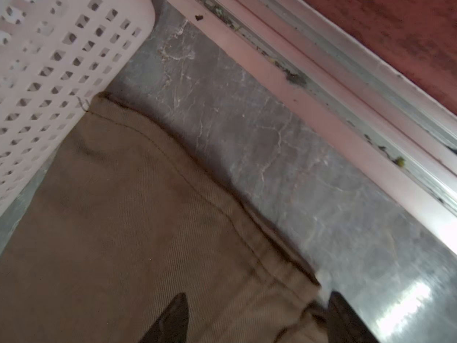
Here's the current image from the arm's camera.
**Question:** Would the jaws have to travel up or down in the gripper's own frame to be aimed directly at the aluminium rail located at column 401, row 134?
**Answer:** up

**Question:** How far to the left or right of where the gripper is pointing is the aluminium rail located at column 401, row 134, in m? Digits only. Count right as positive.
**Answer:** 0.106

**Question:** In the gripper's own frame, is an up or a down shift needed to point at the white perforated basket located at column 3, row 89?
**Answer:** up

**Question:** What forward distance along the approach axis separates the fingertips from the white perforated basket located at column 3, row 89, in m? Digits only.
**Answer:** 0.066

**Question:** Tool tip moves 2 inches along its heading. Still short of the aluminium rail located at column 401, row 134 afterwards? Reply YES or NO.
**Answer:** YES.

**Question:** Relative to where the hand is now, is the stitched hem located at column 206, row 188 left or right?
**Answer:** left

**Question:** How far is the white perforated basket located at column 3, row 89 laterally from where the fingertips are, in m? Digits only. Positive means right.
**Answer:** -0.123

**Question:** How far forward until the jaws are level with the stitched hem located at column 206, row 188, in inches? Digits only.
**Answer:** 3.5

